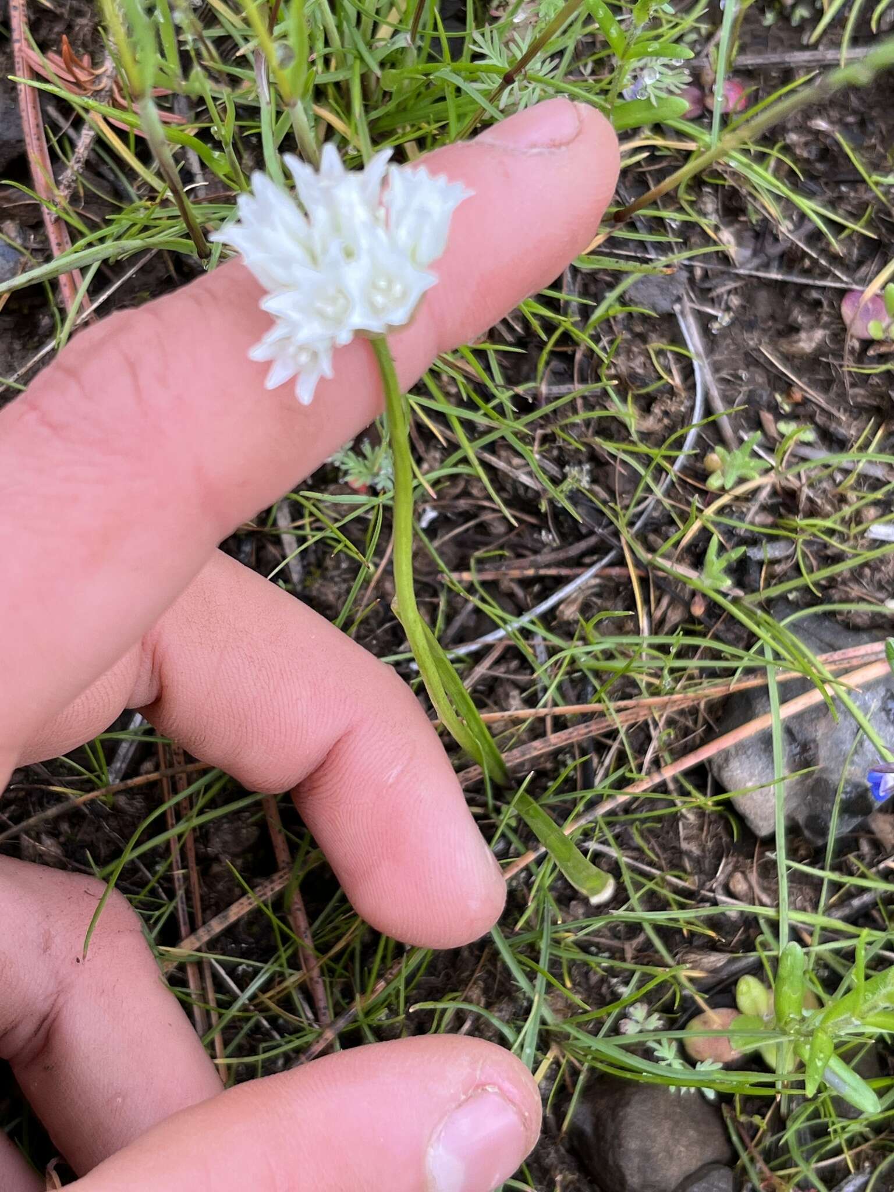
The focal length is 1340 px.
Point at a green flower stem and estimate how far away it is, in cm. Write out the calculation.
Pixel: (441, 664)
Endpoints: (369, 340), (593, 903)
Span in pixels = √((593 − 369)² + (903 − 340)²) = 606 px
True span ≈ 7.6 cm
Depth = focal length × true span ÷ span in pixels = 1340 × 7.6 ÷ 606 = 16.8 cm
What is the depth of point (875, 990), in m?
0.157
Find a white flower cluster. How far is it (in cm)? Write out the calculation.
Pixel: (337, 256)
Endpoints: (252, 357), (416, 168)
Span in pixels = √((416 − 252)² + (357 − 168)²) = 250 px
True span ≈ 2.3 cm
Depth = focal length × true span ÷ span in pixels = 1340 × 2.3 ÷ 250 = 12.3 cm
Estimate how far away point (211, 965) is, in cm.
18.5
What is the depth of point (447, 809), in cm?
17.4
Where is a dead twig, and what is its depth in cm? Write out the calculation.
Pixel: (297, 914)
Endpoints: (266, 795), (326, 1026)
Span in pixels = √((326 − 266)² + (1026 − 795)²) = 239 px
True span ≈ 3.3 cm
Depth = focal length × true span ÷ span in pixels = 1340 × 3.3 ÷ 239 = 18.5 cm
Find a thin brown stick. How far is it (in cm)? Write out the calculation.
Pixel: (199, 910)
Endpoints: (176, 745), (223, 1081)
Span in pixels = √((223 − 176)² + (1081 − 745)²) = 339 px
True span ≈ 4.7 cm
Depth = focal length × true span ÷ span in pixels = 1340 × 4.7 ÷ 339 = 18.6 cm
